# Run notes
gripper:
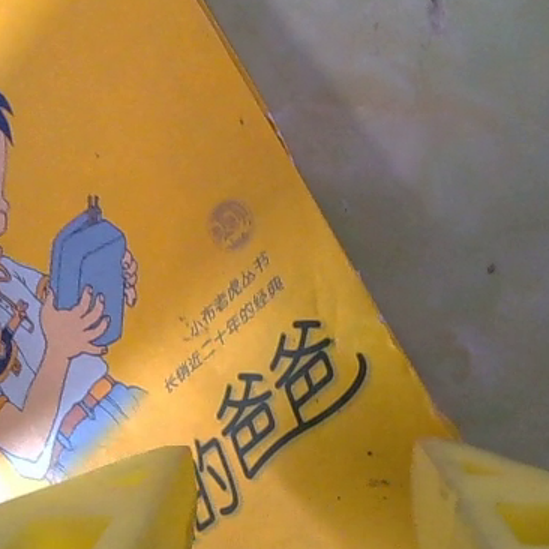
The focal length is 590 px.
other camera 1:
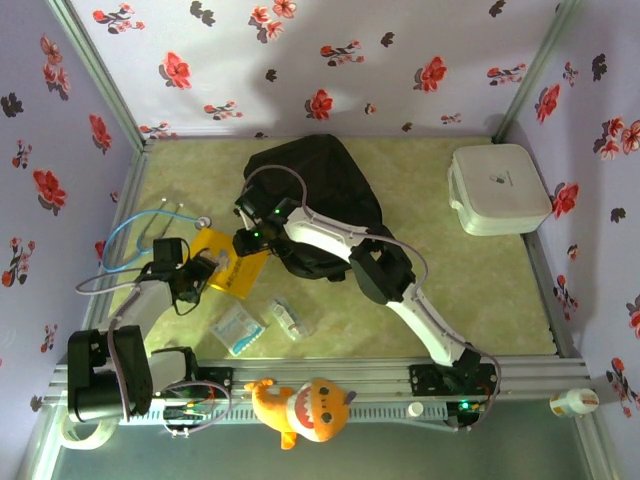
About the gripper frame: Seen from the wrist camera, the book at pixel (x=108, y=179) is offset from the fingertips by 0.041 m left.
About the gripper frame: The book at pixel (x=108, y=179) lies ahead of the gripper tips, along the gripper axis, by 0.050 m.
